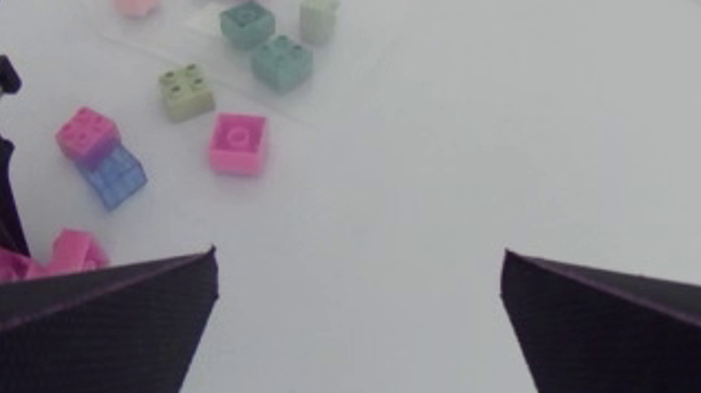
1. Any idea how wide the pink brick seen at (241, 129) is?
34 millimetres.
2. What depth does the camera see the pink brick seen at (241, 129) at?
298 millimetres.
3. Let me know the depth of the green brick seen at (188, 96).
316 millimetres.
